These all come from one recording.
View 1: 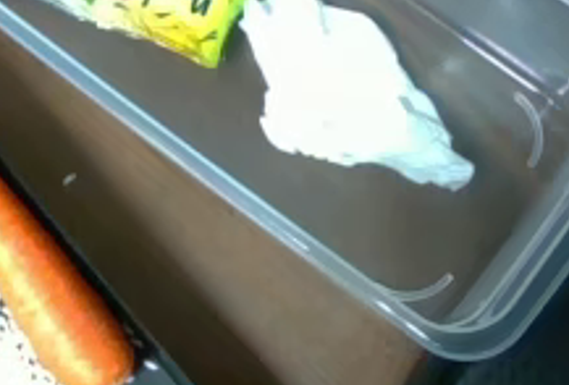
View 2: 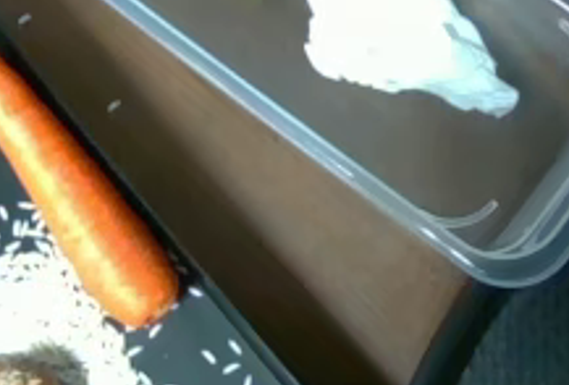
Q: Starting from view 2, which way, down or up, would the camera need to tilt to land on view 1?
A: up
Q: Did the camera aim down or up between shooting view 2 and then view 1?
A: up
